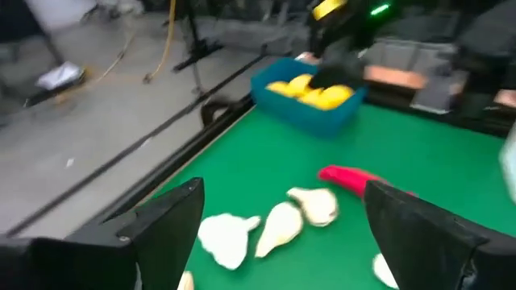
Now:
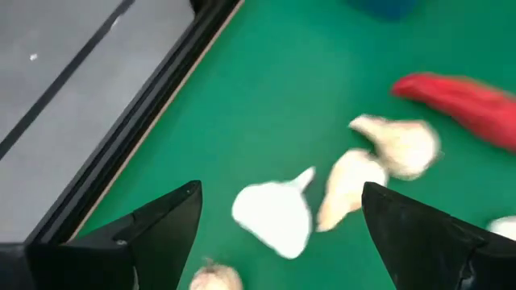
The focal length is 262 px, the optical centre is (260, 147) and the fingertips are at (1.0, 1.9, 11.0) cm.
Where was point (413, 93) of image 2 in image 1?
[327, 176]
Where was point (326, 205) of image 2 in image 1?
[261, 238]
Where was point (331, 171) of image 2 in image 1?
[268, 215]
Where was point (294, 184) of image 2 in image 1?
[243, 221]
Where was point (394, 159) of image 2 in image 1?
[310, 211]
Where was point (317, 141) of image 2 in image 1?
[265, 201]
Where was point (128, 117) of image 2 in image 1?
[141, 182]
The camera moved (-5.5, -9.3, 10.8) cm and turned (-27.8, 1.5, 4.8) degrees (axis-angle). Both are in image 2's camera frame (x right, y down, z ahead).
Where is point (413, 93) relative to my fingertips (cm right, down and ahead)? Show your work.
In image 1: (327, 176)
Lens distortion: small
Without the rotation = (327, 176) rotated by (27.8, -1.5, -4.8) degrees = (321, 38)
Shift in x = 321 - 413 = -92 px
Pixels from centre = 321 - 260 = 61 px
Depth = (focal length · move right - pixels from centre · move ahead) / shift = (262 · (-5.5) - 61 · 10.8) / (-92) = (-1441 - 658.8) / (-92) = -2099.8 / (-92) = 22.8 cm
Right of the camera ≈ 13.5 cm
Down from the camera ≈ -4.8 cm
Offset = (right, down, depth) - fingertips = (13.5, -4.8, 22.8) - (1.0, 1.9, 11.0) = (12.5, -6.7, 11.8) cm
Is that point where the fingertips would close? no
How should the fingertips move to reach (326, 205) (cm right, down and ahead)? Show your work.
In image 1: (261, 238)
Lens distortion: small
Without the rotation = (261, 238) rotated by (27.8, -1.5, -4.8) degrees = (256, 107)
Shift in y = 107 - 205 = -98 px
Pixels from centre = 107 - 147 = -40 px
Depth = (focal length · move down - pixels from centre · move ahead) / shift = (262 · (-9.3) - (-40) · 10.8) / (-98) = (-2436.6 - (-432)) / (-98) = -2004.6 / (-98) = 20.5 cm
Right of the camera = (x - centre x) · depth / focal length = (326 - 260) · 20.5 / 262 = 5.2 cm
Down from the camera = (y - centre y) · depth / focal length = (205 - 147) · 20.5 / 262 = 4.5 cm
Offset = (right, down, depth) - fingertips = (5.2, 4.5, 20.5) - (1.0, 1.9, 11.0) = (4.2, 2.6, 9.5) cm
Is that point where the fingertips would close? no
